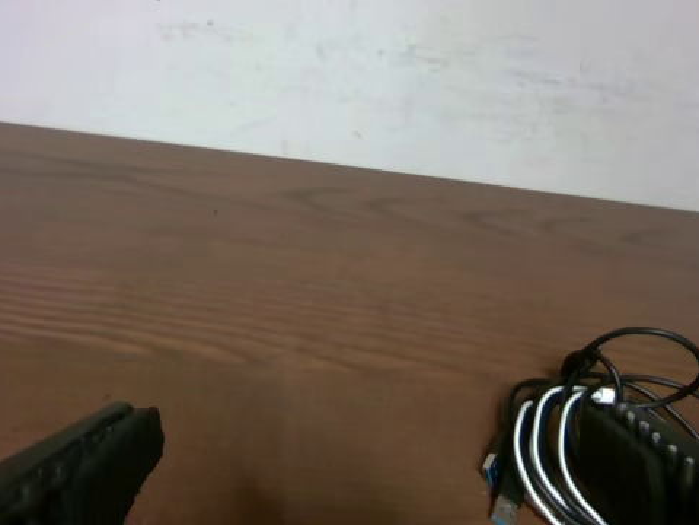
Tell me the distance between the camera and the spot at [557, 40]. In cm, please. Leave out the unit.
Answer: 51.5
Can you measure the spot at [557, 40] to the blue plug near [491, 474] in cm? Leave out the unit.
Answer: 47.0
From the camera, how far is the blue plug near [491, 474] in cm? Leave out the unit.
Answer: 26.7
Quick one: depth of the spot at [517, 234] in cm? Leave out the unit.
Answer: 51.3
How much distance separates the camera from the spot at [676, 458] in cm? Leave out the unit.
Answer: 7.0
